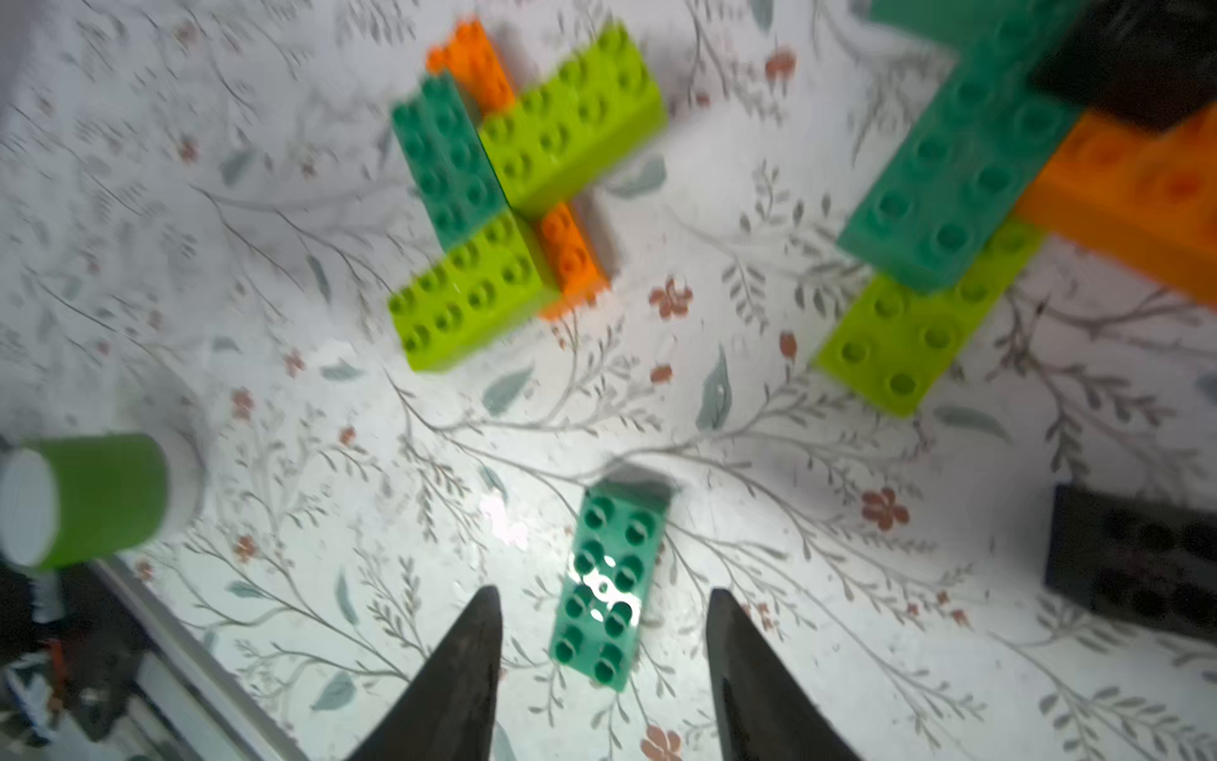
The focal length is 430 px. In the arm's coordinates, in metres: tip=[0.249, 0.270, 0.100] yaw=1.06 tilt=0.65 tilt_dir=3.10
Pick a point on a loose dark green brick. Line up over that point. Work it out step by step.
Loose dark green brick: at (608, 579)
Going straight down, the gripper lands at: (663, 539)
Gap right in the picture: about -0.021 m
Gap up in the picture: about -0.015 m
Picture right, in the arm's axes = (cos(yaw), sin(yaw)) = (cos(1.06), sin(1.06)) = (0.489, 0.872)
Picture up, in the arm's axes = (-sin(yaw), cos(yaw)) = (-0.872, 0.489)
Move = gap right * picture right + gap up * picture up = -0.021 * (0.489, 0.872) + (-0.015) * (-0.872, 0.489) = (0.003, -0.026) m
Goal = tip + move = (0.249, 0.270) + (0.003, -0.026) = (0.252, 0.244) m
Distance to move = sqrt(0.003^2 + (-0.026)^2) = 0.026 m
Lined up before the move (within 0.02 m)? 0.026 >= 0.02, so no
